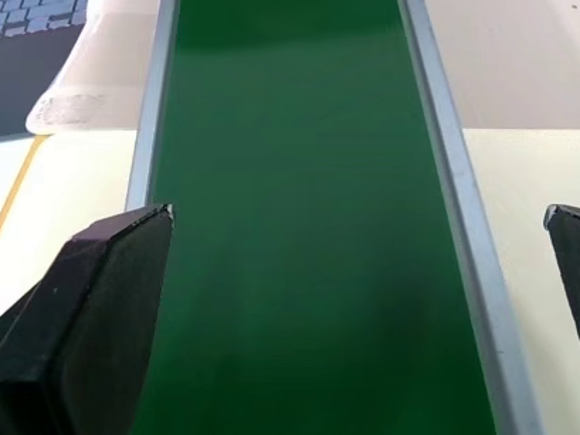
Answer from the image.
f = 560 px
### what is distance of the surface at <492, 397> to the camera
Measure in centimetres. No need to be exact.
Maybe 10 cm.

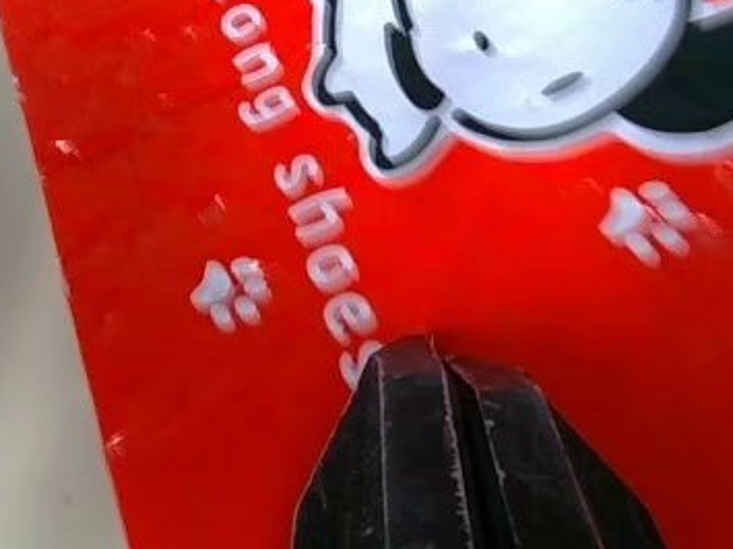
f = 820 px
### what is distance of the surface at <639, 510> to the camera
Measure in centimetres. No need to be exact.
Maybe 7 cm.

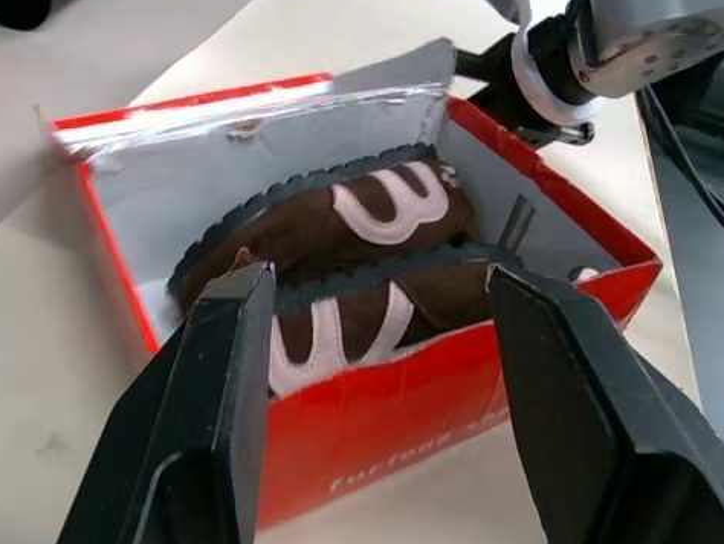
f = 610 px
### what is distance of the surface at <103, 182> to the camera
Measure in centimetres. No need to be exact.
Maybe 26 cm.

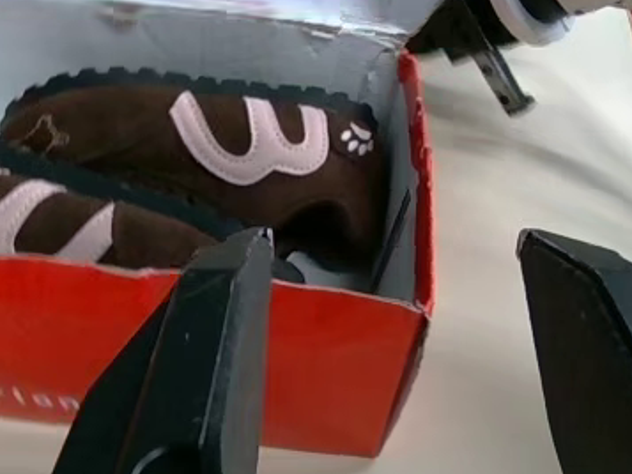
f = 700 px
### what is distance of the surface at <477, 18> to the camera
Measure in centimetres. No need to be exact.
Maybe 33 cm.

